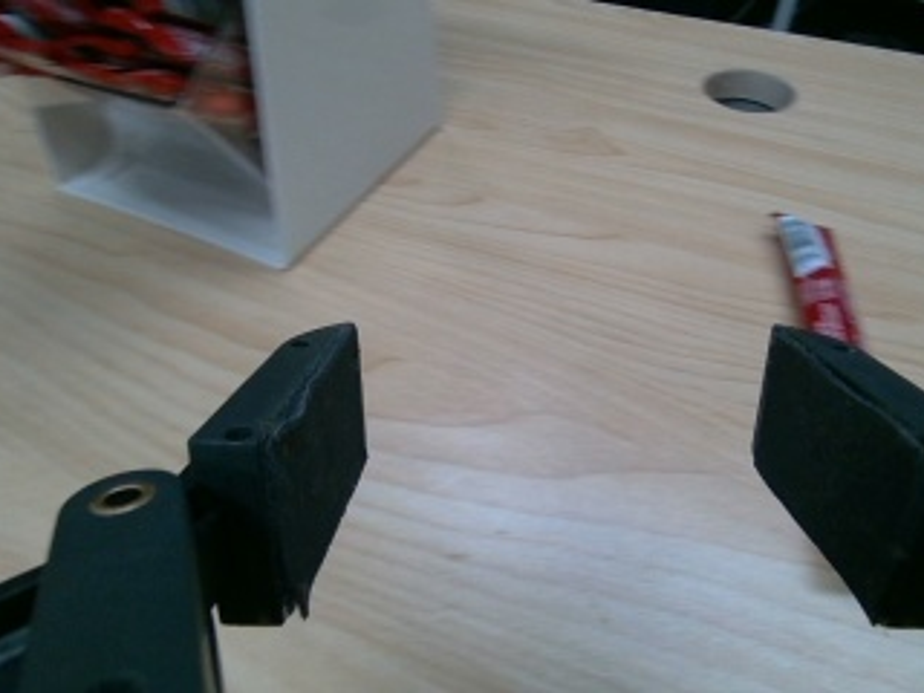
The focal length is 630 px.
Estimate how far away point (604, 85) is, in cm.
35.1
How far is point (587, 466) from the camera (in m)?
0.192
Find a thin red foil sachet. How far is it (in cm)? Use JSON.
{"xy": [818, 275], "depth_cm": 23.0}
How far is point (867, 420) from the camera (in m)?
0.077
